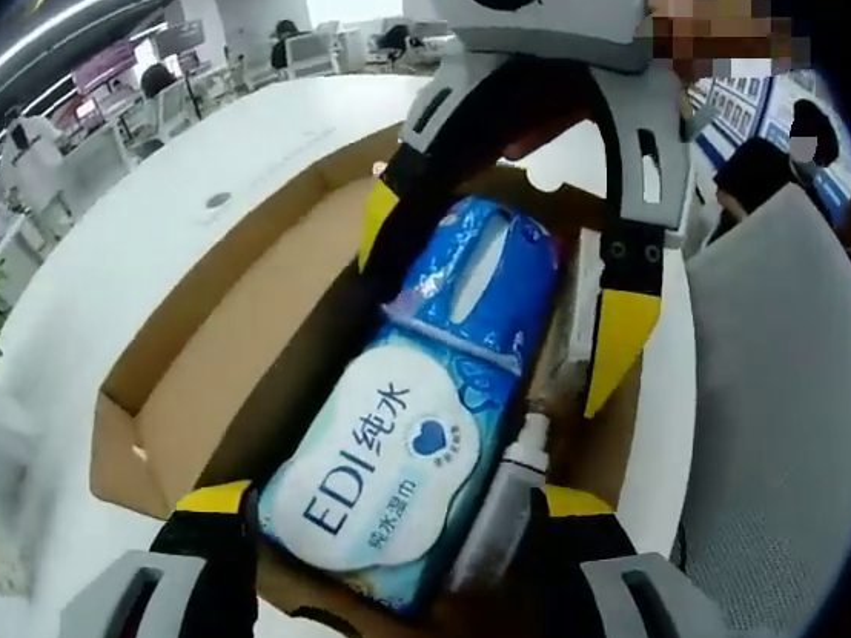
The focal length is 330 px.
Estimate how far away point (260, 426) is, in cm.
13.9
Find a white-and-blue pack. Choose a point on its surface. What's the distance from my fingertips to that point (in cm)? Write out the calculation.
Where the fingertips would meet: pixel (380, 479), depth ≈ 12.4 cm
White-and-blue pack: pixel (370, 503), depth ≈ 12.8 cm
Forward = object depth − fingertip depth = 12.8 − 12.4 = 0.4 cm
Right of the fingertips ≈ -0.4 cm
Down from the fingertips ≈ 1.3 cm
Distance = √(forward² + right² + down²) = √(0.4² + (-0.4)² + 1.3²) = 1.4 cm
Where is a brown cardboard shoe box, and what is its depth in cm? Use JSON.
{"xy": [221, 383], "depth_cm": 16.4}
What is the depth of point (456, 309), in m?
0.184
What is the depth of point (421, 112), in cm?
11.6
